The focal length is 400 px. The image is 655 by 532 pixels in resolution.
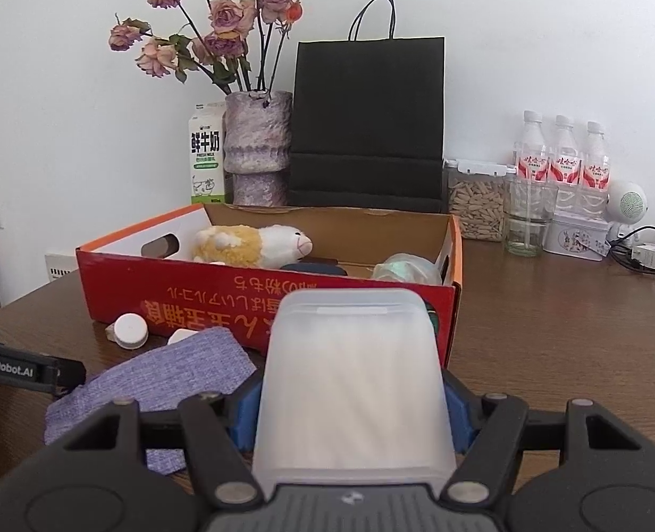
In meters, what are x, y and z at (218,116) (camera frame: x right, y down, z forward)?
(-0.213, -0.288, 0.704)

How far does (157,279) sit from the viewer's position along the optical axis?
288mm

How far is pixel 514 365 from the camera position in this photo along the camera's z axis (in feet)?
0.88

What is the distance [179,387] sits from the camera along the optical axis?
0.22 meters

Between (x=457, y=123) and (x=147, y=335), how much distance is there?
0.61 metres

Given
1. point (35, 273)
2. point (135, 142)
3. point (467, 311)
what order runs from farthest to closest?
point (35, 273), point (135, 142), point (467, 311)

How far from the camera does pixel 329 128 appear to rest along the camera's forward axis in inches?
24.77

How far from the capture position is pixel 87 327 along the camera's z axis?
32.7cm

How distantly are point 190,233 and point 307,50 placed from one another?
37.7cm

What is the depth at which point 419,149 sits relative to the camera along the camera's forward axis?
588 mm

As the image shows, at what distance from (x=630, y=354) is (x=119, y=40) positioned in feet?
2.95

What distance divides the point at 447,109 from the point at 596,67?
313mm

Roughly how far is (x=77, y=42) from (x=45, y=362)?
1.14m

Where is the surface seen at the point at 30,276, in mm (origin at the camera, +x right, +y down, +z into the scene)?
(-1140, 24, 1199)

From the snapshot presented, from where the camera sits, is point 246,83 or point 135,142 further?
point 135,142

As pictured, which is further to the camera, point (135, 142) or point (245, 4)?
point (135, 142)

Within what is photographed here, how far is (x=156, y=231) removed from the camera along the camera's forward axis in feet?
1.39

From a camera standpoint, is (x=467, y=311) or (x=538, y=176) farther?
(x=538, y=176)

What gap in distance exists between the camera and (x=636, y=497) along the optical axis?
40 mm

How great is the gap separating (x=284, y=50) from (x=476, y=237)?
0.52 m

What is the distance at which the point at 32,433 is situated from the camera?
7.37 inches

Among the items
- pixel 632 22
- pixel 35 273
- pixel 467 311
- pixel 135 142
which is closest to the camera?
pixel 467 311

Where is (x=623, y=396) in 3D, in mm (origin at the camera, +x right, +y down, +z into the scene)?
(211, 92, 214)
